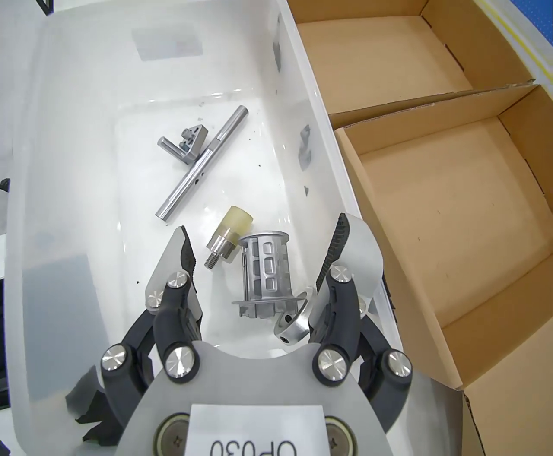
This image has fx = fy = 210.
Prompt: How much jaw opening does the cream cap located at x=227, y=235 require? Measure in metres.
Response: Around 0.023 m across.

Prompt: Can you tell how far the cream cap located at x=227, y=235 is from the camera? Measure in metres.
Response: Approximately 0.186 m.

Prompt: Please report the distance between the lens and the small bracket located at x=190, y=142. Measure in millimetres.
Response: Maybe 215 mm.

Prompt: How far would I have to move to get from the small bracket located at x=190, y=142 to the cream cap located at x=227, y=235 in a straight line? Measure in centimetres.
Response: Straight line: 10.7 cm.

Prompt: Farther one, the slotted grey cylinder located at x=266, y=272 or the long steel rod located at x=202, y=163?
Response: Probably the long steel rod.

